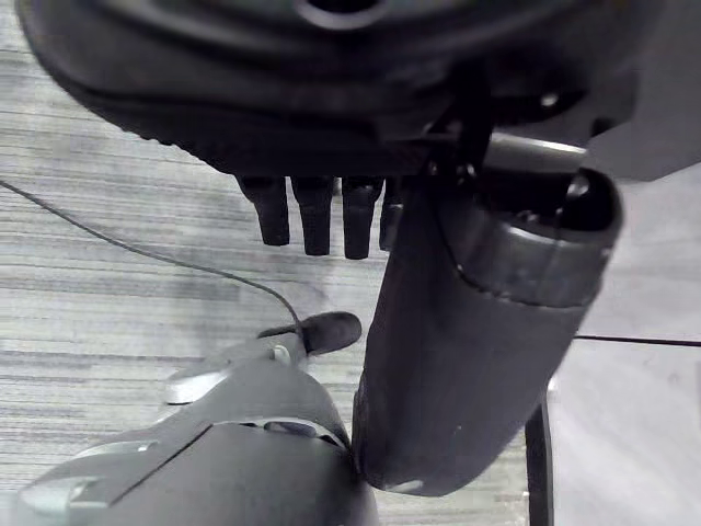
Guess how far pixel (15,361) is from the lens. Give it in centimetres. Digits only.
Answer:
56.7
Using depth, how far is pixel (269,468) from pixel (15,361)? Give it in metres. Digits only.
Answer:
0.765
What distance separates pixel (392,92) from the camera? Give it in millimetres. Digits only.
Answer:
44
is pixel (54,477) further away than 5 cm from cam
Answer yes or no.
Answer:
Yes
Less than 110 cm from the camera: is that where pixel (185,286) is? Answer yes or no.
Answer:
Yes
